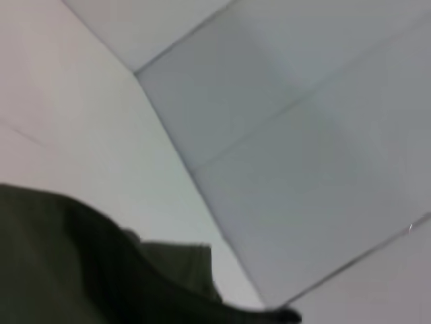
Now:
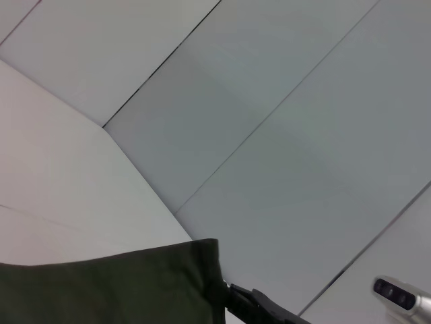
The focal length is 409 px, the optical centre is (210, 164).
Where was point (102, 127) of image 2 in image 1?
[134, 74]
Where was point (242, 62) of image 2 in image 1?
[290, 31]
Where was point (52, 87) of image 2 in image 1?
[92, 21]
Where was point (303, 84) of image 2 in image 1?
[351, 67]
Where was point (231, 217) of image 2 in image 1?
[248, 189]
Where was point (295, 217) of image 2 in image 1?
[314, 203]
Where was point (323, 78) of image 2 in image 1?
[374, 65]
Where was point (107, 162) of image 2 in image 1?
[134, 110]
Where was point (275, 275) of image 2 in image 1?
[281, 255]
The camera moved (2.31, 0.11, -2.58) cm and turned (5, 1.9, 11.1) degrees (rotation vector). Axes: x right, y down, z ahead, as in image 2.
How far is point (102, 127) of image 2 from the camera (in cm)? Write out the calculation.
In image 1: (134, 74)
Lens distortion: small
Corrected for the turn = (134, 74) rotated by (-5, -1.9, -11.1) degrees = (109, 127)
Disparity in x = 109 - 102 = 7 px, too small to triangulate
Depth: about 117.9 cm
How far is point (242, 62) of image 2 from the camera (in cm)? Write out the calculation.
In image 1: (290, 31)
Lens distortion: small
Corrected for the turn = (290, 31) rotated by (-5, -1.9, -11.1) degrees = (251, 59)
Disparity in x = 251 - 242 = 9 px, too small to triangulate
Depth: about 106.4 cm
